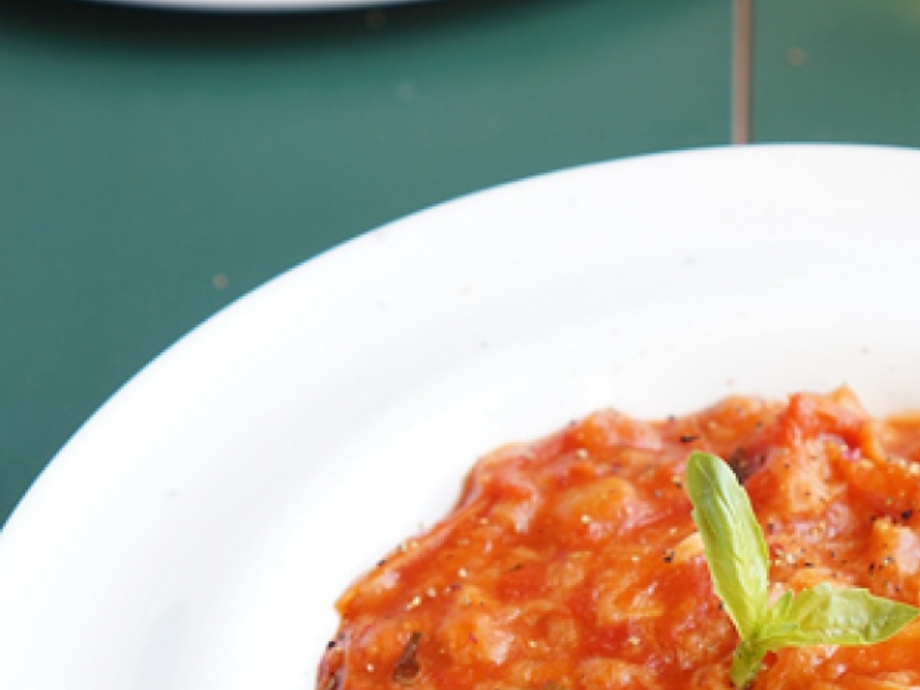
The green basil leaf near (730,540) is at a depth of 23.9in.
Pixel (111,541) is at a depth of 25.5in.
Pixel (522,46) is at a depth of 32.3in.
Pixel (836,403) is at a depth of 26.3in.
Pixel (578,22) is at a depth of 32.5in.
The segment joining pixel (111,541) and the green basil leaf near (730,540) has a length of 4.6in.
